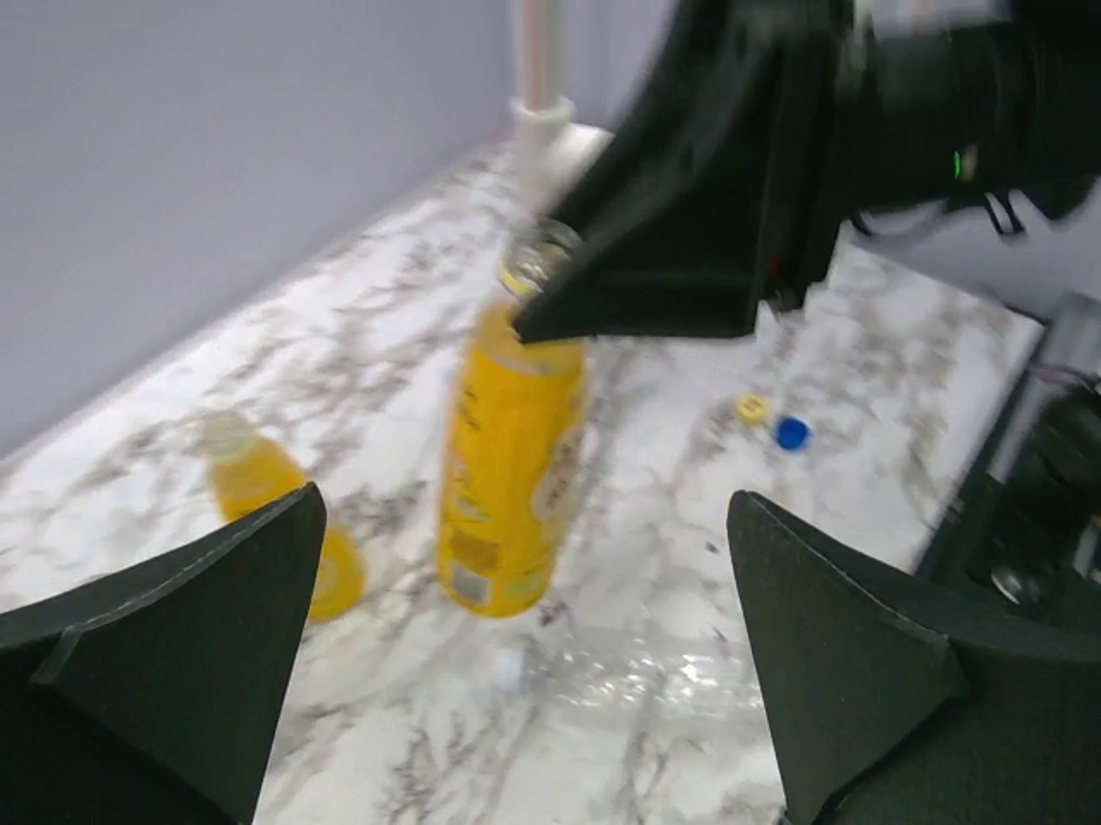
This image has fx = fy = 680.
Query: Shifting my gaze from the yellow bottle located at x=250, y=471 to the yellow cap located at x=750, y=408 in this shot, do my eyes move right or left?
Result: right
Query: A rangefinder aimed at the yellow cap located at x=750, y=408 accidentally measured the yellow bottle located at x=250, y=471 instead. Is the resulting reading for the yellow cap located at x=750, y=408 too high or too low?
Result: too low
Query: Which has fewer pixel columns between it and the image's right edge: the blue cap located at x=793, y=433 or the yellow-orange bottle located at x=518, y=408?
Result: the blue cap
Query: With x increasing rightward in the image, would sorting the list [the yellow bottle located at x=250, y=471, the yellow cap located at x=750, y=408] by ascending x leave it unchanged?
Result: yes
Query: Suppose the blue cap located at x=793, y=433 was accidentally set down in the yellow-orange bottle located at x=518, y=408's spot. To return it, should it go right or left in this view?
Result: right
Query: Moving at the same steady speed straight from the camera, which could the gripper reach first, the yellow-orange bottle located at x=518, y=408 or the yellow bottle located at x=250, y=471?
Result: the yellow-orange bottle
